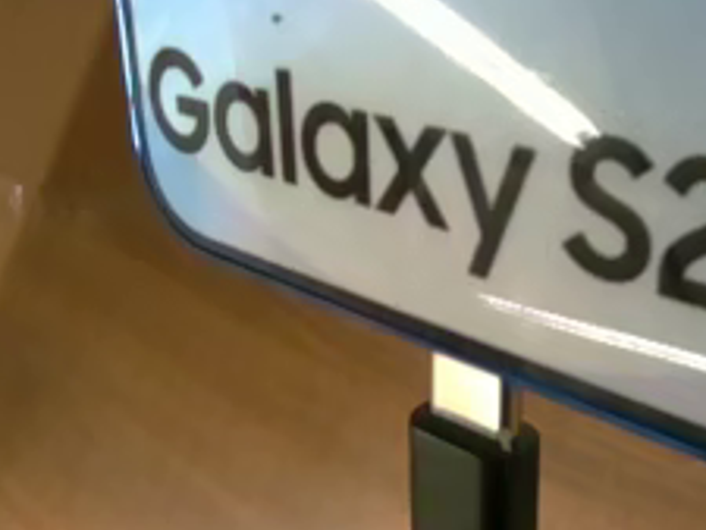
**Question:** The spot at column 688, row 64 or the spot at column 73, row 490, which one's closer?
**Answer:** the spot at column 688, row 64

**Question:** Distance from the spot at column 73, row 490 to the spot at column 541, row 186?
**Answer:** 683 mm

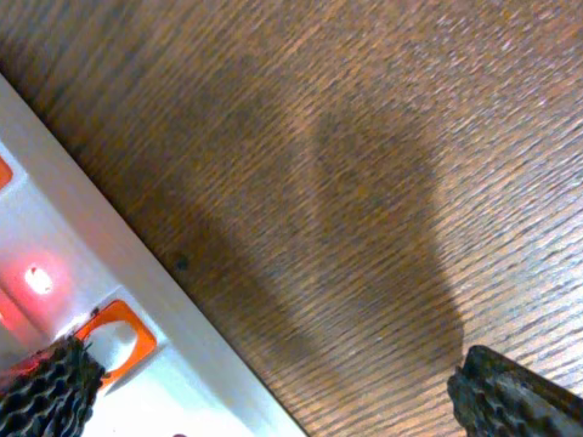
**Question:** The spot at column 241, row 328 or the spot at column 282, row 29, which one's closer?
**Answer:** the spot at column 282, row 29

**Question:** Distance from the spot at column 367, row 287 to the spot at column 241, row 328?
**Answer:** 39 mm

